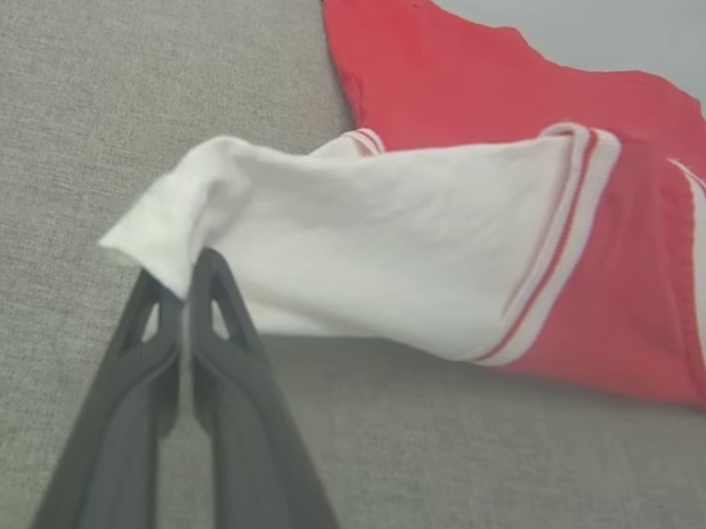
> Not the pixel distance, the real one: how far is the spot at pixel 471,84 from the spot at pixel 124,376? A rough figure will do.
32 centimeters
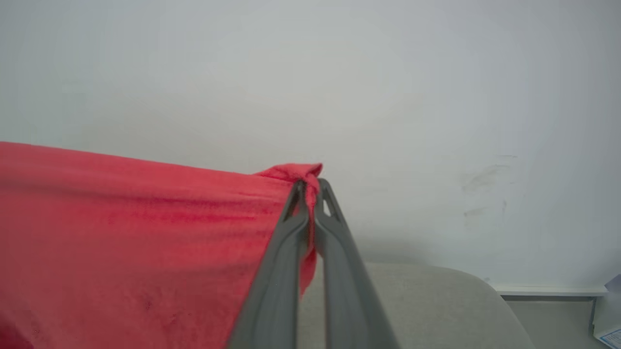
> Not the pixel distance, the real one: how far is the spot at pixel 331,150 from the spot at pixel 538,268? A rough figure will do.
69 centimeters
